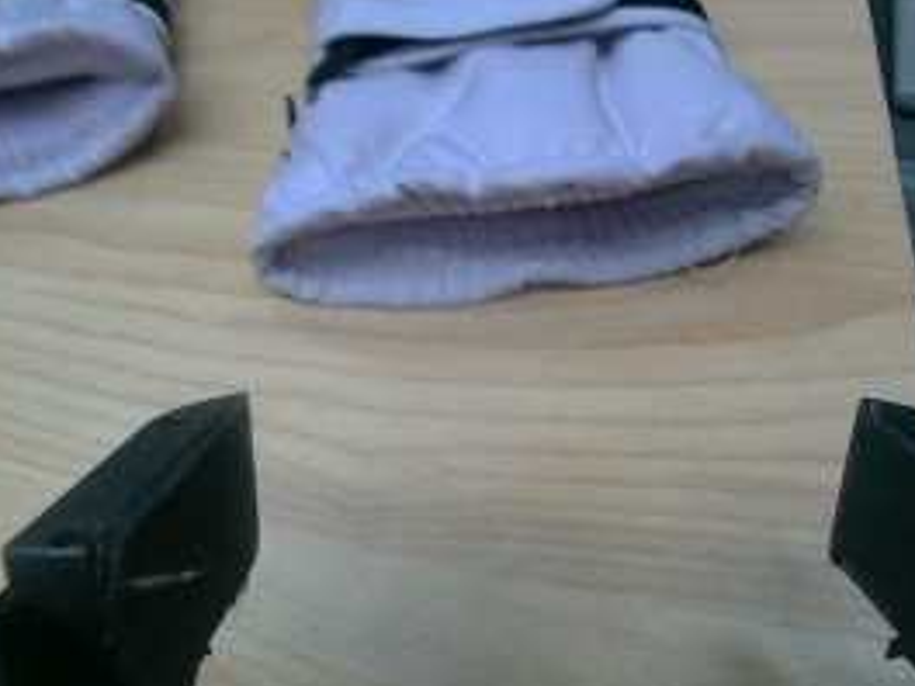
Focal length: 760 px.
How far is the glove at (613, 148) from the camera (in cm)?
16.0
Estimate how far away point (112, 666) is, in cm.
6.5
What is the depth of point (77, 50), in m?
0.193
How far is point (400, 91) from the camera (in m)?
0.164
